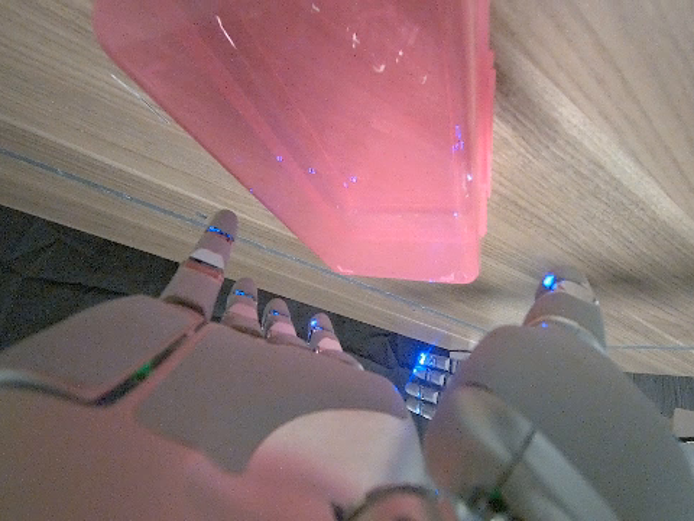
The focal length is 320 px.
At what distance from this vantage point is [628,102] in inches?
5.41

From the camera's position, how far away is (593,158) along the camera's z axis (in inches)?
6.67

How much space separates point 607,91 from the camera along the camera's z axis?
5.35 inches

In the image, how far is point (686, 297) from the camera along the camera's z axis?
284 millimetres

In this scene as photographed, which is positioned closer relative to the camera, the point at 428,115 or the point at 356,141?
the point at 428,115

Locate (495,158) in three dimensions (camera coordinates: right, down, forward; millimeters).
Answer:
(89, -56, 188)

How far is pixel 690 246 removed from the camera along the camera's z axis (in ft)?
0.71

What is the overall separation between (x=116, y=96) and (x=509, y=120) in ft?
0.81

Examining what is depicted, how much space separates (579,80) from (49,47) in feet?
0.92

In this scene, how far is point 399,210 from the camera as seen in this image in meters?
0.26

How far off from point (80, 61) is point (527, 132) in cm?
26.0

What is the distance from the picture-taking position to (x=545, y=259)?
28.3 centimetres

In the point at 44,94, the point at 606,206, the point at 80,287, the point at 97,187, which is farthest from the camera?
the point at 80,287

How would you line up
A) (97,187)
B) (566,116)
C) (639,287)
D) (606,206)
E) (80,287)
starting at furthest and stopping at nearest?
(80,287) > (97,187) > (639,287) > (606,206) > (566,116)

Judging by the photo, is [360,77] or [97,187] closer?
[360,77]

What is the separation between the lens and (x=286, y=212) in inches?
7.96

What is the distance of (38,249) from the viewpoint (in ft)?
2.01

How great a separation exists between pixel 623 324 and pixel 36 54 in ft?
1.96

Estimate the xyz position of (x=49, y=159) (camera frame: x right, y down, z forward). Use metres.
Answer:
(-0.295, -0.092, 0.338)

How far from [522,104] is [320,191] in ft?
0.46

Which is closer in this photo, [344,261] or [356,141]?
[356,141]

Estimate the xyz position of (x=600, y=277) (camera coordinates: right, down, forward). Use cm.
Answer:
(23.7, 1.4, 28.7)
